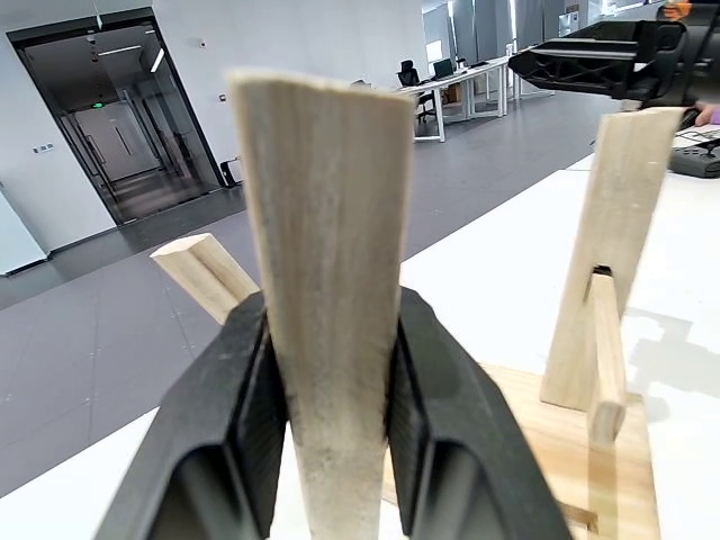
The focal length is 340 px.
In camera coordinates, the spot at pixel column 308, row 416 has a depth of 7 centimetres.
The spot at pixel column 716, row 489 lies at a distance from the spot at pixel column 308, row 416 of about 30 centimetres.
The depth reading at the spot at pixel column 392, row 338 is 6 centimetres.
